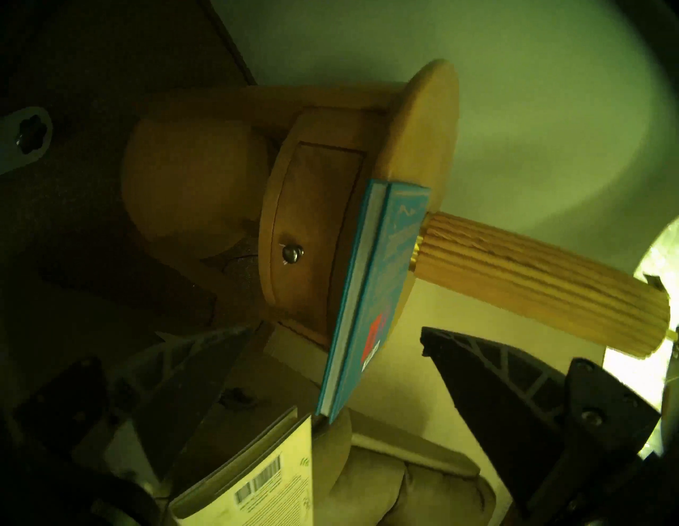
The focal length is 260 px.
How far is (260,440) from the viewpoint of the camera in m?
0.184

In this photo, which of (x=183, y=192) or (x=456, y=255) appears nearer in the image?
(x=456, y=255)

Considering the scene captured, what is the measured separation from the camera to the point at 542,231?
2.472ft

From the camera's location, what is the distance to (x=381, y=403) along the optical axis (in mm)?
1053

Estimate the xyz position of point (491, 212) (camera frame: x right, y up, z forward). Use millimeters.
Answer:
(493, 159, 790)

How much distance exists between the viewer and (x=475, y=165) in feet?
2.174

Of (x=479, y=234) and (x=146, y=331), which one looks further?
(x=146, y=331)

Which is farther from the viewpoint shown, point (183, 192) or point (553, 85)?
point (183, 192)

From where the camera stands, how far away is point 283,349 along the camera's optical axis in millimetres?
1218

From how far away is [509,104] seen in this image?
0.469 meters

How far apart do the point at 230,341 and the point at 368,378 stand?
112.9 centimetres

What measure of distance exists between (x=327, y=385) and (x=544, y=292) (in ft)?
1.067

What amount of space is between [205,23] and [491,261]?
0.851 meters

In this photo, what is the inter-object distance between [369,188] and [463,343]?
101 mm

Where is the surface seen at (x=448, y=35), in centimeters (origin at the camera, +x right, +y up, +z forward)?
(20.8, 42.5, 40.6)

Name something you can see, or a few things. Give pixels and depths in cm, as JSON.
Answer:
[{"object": "drawer knob", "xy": [291, 253], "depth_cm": 24.5}]

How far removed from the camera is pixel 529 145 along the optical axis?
525 mm

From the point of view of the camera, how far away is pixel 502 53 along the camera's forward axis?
0.384 m
